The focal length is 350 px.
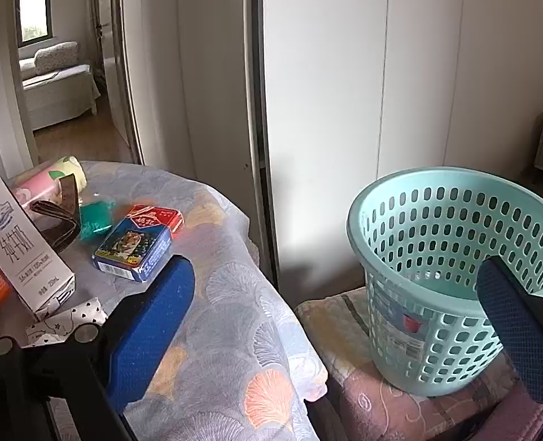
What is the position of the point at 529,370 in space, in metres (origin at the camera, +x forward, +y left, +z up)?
(0.065, -0.062, -0.042)

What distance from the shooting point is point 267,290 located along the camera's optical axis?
0.981ft

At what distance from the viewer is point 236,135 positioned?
2.567 ft

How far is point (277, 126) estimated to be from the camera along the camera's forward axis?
68.0 cm

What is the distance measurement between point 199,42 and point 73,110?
310.6 cm

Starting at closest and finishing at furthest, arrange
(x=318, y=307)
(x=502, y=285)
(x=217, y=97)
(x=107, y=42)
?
1. (x=502, y=285)
2. (x=318, y=307)
3. (x=217, y=97)
4. (x=107, y=42)

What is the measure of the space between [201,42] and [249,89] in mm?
306

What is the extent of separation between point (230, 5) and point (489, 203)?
0.60 m

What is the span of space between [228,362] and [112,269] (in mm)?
139

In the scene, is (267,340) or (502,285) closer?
(502,285)

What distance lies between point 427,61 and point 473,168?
638 mm

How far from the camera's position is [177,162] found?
1.23 metres

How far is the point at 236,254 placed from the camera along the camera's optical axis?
0.32 metres

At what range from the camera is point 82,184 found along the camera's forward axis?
1.307 ft

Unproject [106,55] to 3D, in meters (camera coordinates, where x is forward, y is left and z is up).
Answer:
(2.509, 1.489, 1.319)

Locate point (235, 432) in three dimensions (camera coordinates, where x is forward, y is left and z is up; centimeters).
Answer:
(18.7, 2.8, -13.2)

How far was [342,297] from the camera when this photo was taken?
600 millimetres

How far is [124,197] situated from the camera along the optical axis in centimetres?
40.3

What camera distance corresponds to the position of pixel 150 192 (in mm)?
406

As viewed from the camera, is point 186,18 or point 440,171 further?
point 186,18

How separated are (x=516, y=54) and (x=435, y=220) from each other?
1209mm

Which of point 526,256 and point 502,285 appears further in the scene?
point 526,256

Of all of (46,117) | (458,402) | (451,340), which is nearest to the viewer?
(451,340)
